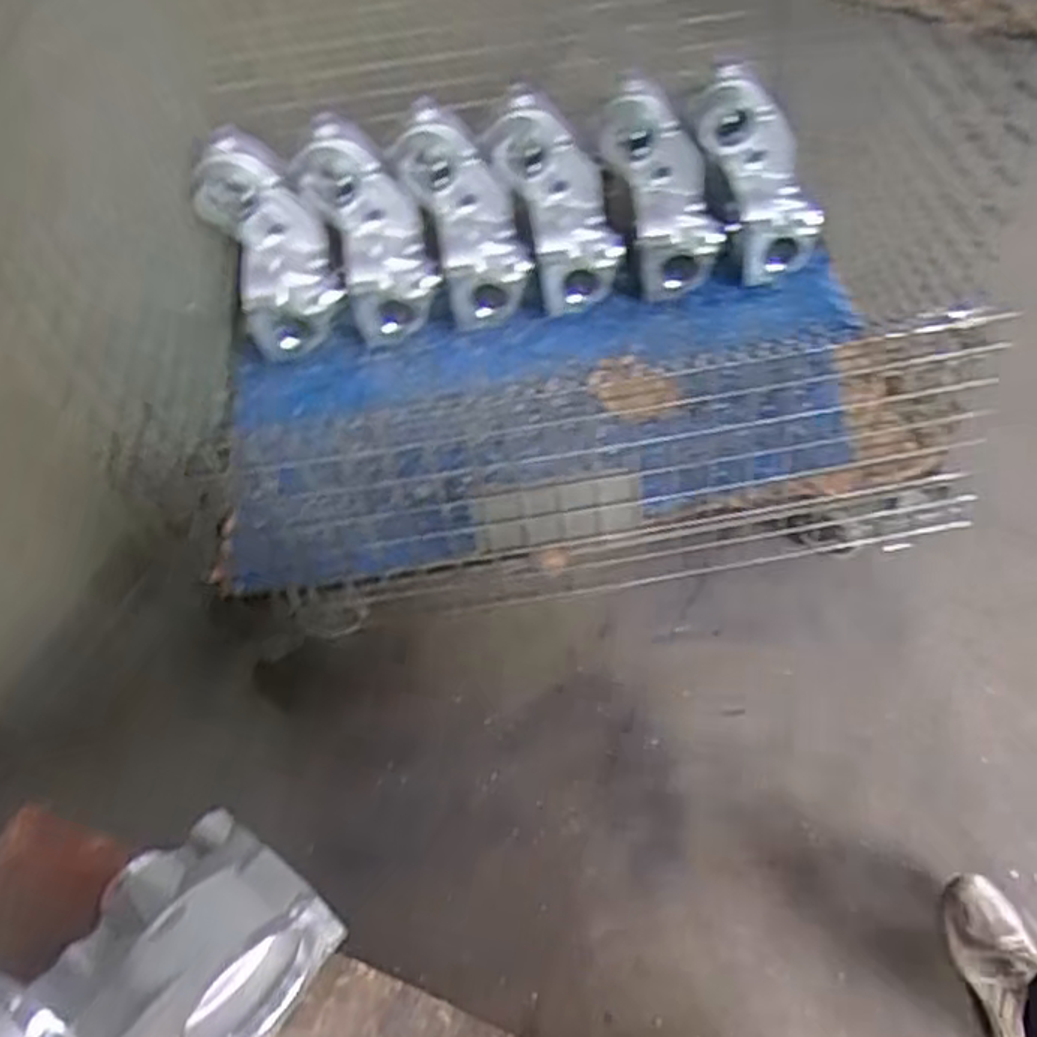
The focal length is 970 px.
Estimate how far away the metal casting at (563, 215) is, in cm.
174.9
